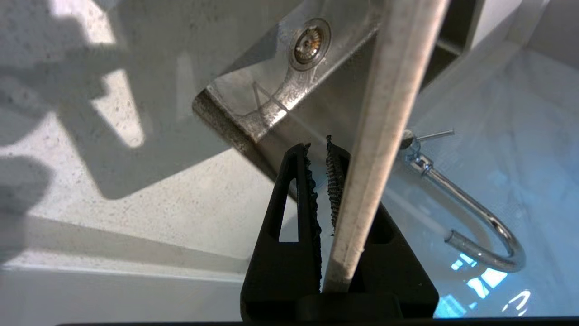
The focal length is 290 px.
Operator: Is it more than 30 cm from the camera to the faucet at (x=475, y=208)?
Robot: yes
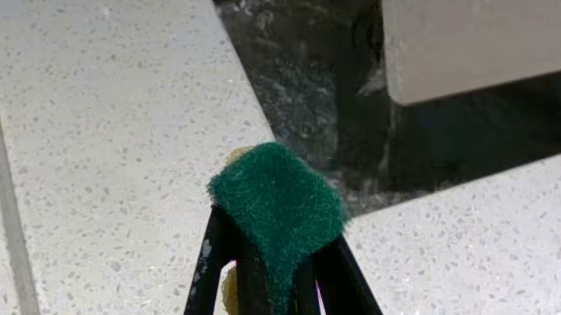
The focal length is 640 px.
Operator: Is it more than 24 cm from the camera to the surface at (x=42, y=131)?
Robot: yes
